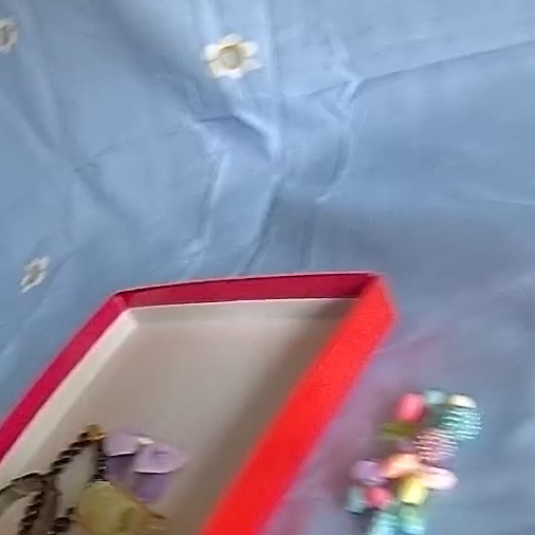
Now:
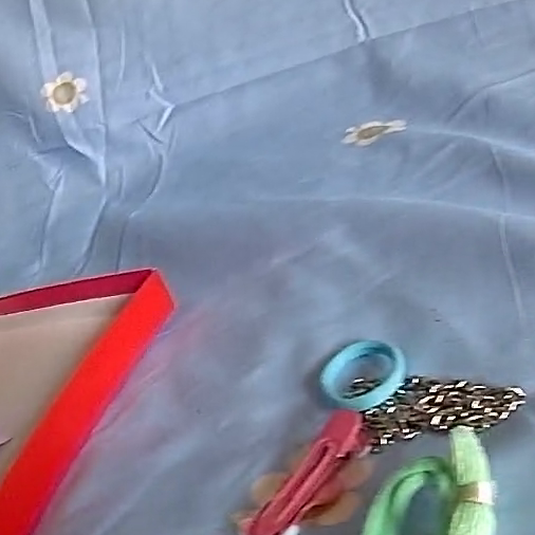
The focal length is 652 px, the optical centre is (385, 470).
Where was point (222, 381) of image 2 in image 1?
[480, 430]
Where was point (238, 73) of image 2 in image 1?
[435, 50]
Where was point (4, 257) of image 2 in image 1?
[158, 233]
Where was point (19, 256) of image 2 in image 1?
[176, 233]
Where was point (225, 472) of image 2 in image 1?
out of view
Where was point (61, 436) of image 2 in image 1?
[269, 480]
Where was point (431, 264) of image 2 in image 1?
out of view
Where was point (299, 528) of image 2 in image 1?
out of view
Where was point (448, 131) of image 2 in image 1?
out of view
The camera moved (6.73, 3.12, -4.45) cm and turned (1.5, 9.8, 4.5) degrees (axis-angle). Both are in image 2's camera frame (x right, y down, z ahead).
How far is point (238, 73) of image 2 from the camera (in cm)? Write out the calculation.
Match in image 1: (435, 50)
Lens distortion: too large to triangulate
Depth ≈ 47.7 cm
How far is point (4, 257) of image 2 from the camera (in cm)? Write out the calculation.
Match in image 1: (158, 233)
Lens distortion: too large to triangulate
Depth ≈ 54.2 cm
